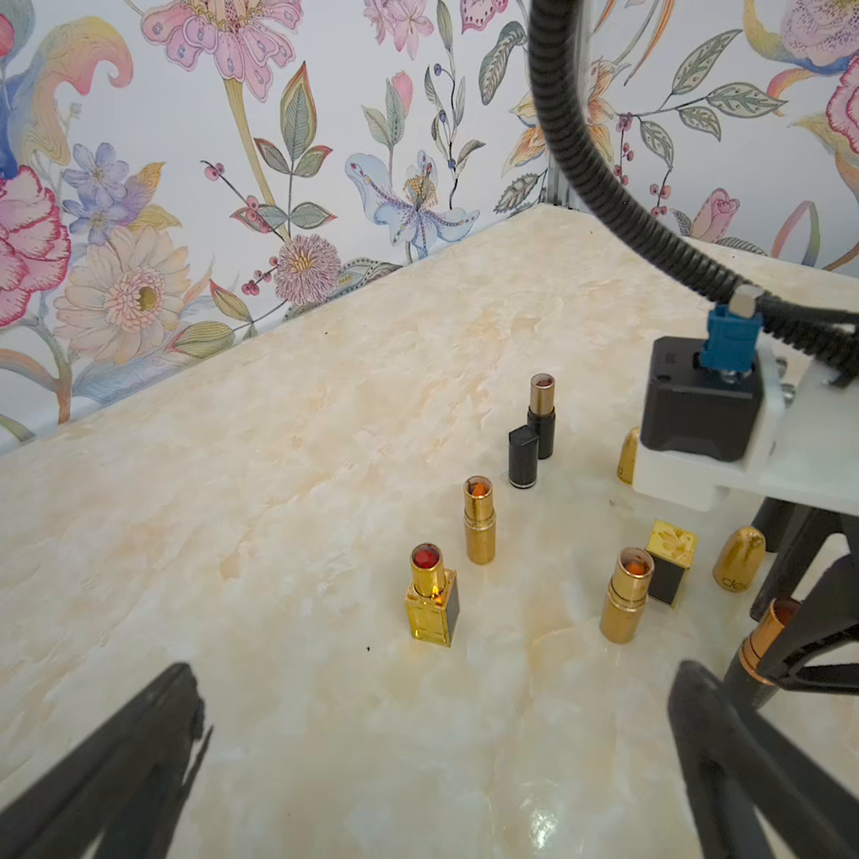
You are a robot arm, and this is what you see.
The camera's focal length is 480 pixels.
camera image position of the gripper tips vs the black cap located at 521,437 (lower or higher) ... lower
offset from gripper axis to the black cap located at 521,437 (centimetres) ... 6.0 to the right / 7.6 down
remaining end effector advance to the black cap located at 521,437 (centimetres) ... 23.4
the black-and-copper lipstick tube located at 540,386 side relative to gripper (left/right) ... right
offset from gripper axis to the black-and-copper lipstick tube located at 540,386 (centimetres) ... 7.5 to the right / 5.1 down
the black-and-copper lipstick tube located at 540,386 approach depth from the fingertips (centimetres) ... 25.9
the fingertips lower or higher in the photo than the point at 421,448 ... lower
